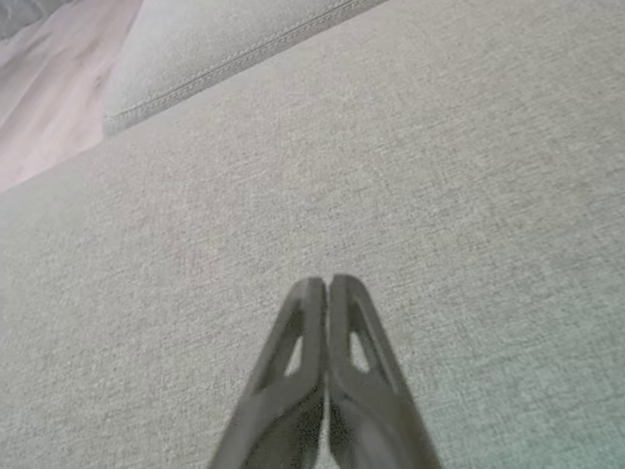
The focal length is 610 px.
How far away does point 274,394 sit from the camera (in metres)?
0.078

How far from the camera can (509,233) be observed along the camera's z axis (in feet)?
0.614

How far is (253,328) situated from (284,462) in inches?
5.29

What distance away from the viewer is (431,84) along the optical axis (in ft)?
0.882

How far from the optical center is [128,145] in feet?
1.286

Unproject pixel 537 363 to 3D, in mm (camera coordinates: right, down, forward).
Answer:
(58, 33, 155)

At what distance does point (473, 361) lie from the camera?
0.532 ft

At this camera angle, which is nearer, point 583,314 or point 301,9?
point 583,314

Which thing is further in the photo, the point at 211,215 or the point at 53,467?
the point at 211,215

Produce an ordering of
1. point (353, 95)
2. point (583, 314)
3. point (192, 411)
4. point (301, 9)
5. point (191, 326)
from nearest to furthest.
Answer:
point (583, 314) → point (192, 411) → point (191, 326) → point (353, 95) → point (301, 9)

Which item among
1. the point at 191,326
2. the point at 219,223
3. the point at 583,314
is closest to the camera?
the point at 583,314

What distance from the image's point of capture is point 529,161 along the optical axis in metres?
0.207

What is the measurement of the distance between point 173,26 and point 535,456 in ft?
2.015

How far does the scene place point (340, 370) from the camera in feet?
0.262

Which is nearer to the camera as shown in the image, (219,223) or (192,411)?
(192,411)

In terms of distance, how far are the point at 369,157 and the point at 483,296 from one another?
9.0 centimetres

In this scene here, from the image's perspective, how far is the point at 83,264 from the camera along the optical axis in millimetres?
287

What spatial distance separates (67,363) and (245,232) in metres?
0.085

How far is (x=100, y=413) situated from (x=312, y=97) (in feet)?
0.606

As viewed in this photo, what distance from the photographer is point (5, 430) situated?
0.224 metres

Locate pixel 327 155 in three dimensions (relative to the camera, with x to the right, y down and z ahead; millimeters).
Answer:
(6, -33, 261)

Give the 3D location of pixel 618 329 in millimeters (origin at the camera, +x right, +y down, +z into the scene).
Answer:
(77, 24, 152)

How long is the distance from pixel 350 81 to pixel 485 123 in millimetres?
97
